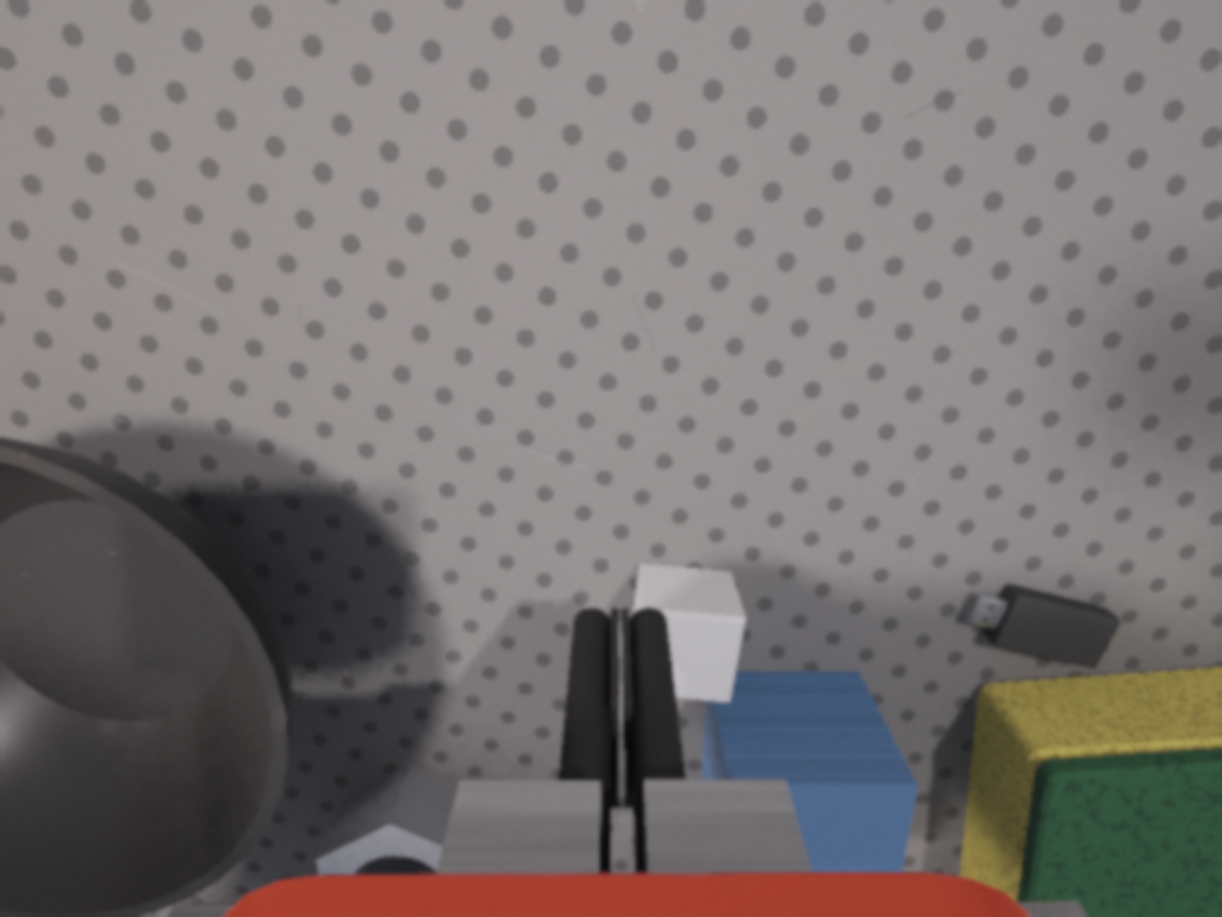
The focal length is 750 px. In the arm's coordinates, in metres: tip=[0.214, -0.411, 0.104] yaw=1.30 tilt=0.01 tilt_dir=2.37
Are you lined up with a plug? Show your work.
Plug: pixel (1044, 624)
Where the gripper would land: (618, 546)
Offset right in the image ≈ 0.100 m
Offset up in the image ≈ -0.018 m
Image right, in the arm's axes = (cos(yaw), sin(yaw)) = (cos(1.30), sin(1.30)) = (0.267, 0.964)
Image up, in the arm's axes = (-sin(yaw), cos(yaw)) = (-0.964, 0.267)
Move = offset right · image right + offset up · image up = 0.100 · (0.267, 0.964) + (-0.018) · (-0.964, 0.267) = (0.044, 0.092) m
Target = tip + move = (0.214, -0.411) + (0.044, 0.092) = (0.258, -0.319) m
Length of the move = √(0.044² + 0.092²) = 0.102 m
Lined up (within 0.02 m)? 0.102 ≥ 0.02, so no
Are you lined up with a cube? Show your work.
Cube: pixel (819, 762)
Where the gripper would land: (618, 546)
Offset right in the image ≈ 0.042 m
Offset up in the image ≈ -0.035 m
Image right, in the arm's axes = (cos(yaw), sin(yaw)) = (cos(1.30), sin(1.30)) = (0.267, 0.964)
Image up, in the arm's axes = (-sin(yaw), cos(yaw)) = (-0.964, 0.267)
Move = offset right · image right + offset up · image up = 0.042 · (0.267, 0.964) + (-0.035) · (-0.964, 0.267) = (0.045, 0.031) m
Target = tip + move = (0.214, -0.411) + (0.045, 0.031) = (0.259, -0.380) m
Length of the move = √(0.045² + 0.031²) = 0.055 m
Lined up (within 0.02 m)? 0.055 ≥ 0.02, so no
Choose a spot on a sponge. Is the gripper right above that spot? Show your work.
Sponge: pixel (1101, 794)
Where the gripper would land: (618, 546)
Offset right in the image ≈ 0.103 m
Offset up in the image ≈ -0.042 m
Image right, in the arm's axes = (cos(yaw), sin(yaw)) = (cos(1.30), sin(1.30)) = (0.267, 0.964)
Image up, in the arm's axes = (-sin(yaw), cos(yaw)) = (-0.964, 0.267)
Move = offset right · image right + offset up · image up = 0.103 · (0.267, 0.964) + (-0.042) · (-0.964, 0.267) = (0.068, 0.088) m
Target = tip + move = (0.214, -0.411) + (0.068, 0.088) = (0.282, -0.323) m
Length of the move = √(0.068² + 0.088²) = 0.111 m
Lined up (within 0.02 m)? 0.111 ≥ 0.02, so no
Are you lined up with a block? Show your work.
Block: pixel (698, 626)
Where the gripper would land: (618, 546)
Offset right in the image ≈ 0.017 m
Offset up in the image ≈ -0.008 m
Image right, in the arm's axes = (cos(yaw), sin(yaw)) = (cos(1.30), sin(1.30)) = (0.267, 0.964)
Image up, in the arm's axes = (-sin(yaw), cos(yaw)) = (-0.964, 0.267)
Move = offset right · image right + offset up · image up = 0.017 · (0.267, 0.964) + (-0.008) · (-0.964, 0.267) = (0.012, 0.014) m
Target = tip + move = (0.214, -0.411) + (0.012, 0.014) = (0.226, -0.397) m
Length of the move = √(0.012² + 0.014²) = 0.018 m
Lined up (within 0.02 m)? 0.018 < 0.02, so yes
